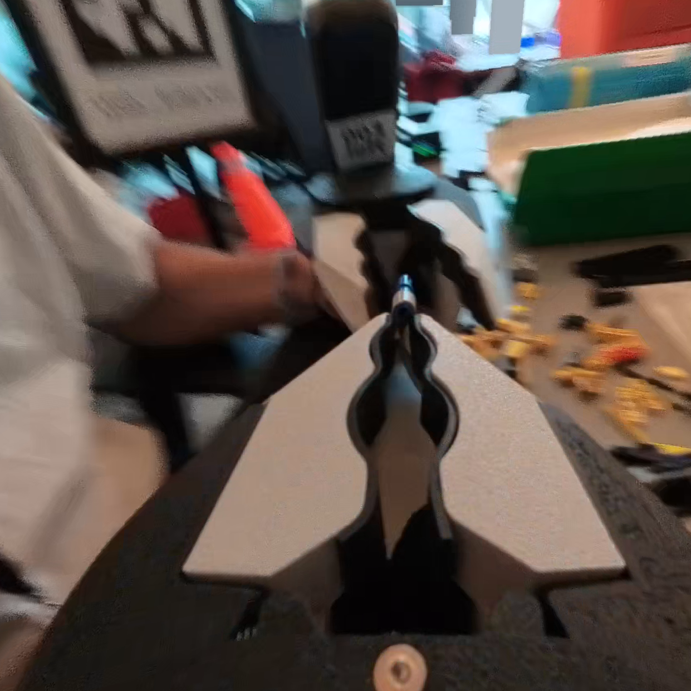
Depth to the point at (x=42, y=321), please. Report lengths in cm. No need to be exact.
Its depth is about 33 centimetres.
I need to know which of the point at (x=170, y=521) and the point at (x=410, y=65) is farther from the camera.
That's the point at (x=410, y=65).
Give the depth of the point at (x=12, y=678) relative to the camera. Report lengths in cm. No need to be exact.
Approximately 23 centimetres.
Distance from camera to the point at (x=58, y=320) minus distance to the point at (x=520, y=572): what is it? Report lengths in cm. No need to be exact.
Roughly 28 centimetres.
